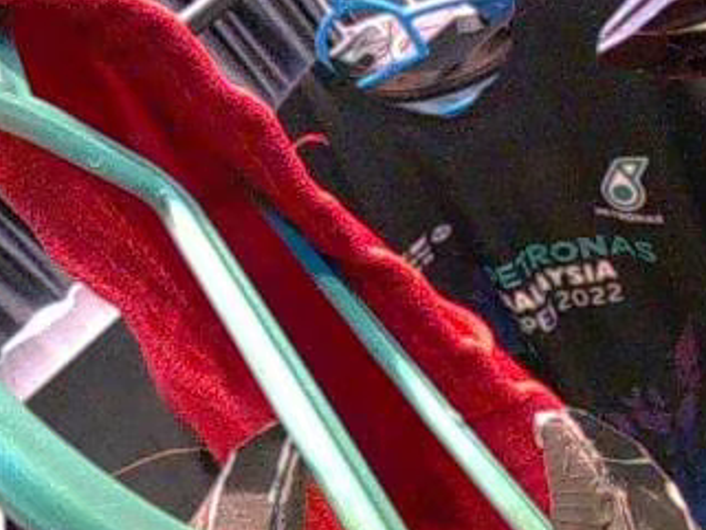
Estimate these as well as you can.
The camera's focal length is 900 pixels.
What distance is the spot at <218, 275> from the camera at? Answer in centimetres.
approximately 13.5 cm
What distance is the spot at <282, 447> from the camera at? Answer in centimetres.
approximately 10.0 cm
What distance is the spot at <502, 139> from the camera at? Answer in centimetres.
approximately 60.8 cm
What distance is the spot at <511, 194> from the camera at? Answer in centimetres.
approximately 62.4 cm
What distance is the spot at <14, 511> from the camera at? Answer in centimetres.
approximately 6.3 cm
What distance is the spot at <27, 100> from the camera at? Answer in centimetres.
approximately 12.7 cm
